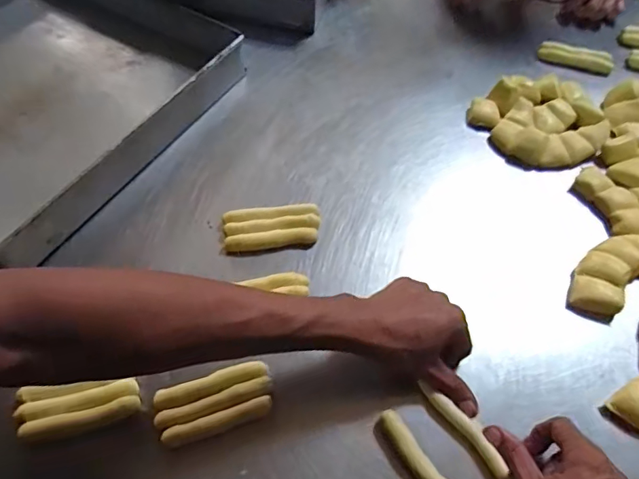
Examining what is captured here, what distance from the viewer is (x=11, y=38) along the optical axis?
30.62 inches

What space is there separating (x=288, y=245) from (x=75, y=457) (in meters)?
0.279

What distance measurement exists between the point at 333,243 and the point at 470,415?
0.224m

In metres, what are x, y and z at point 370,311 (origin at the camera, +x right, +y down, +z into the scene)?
(0.043, 0.061, 0.418)

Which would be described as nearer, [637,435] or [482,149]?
[637,435]

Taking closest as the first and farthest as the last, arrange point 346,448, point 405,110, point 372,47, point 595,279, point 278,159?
point 346,448 → point 595,279 → point 278,159 → point 405,110 → point 372,47

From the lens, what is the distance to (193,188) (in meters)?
0.591

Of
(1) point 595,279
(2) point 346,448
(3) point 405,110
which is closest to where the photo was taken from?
(2) point 346,448

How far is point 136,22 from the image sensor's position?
2.451ft

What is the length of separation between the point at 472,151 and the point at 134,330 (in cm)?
48.4

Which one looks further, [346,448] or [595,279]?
[595,279]

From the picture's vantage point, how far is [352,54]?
76.0cm

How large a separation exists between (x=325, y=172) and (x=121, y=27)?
41.8cm

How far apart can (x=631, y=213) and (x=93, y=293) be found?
573 mm

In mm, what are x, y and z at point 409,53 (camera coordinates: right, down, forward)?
(141, -293, 773)

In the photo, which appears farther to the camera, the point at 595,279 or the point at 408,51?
the point at 408,51

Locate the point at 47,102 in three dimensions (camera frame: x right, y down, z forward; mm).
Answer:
(-374, -189, 675)

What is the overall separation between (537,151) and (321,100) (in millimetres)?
293

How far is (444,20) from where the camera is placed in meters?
0.821

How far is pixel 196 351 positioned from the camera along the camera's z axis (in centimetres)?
35.9

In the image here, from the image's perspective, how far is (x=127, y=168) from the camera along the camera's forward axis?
1.895ft

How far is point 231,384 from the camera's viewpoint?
0.445 metres

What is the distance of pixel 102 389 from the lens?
437 millimetres
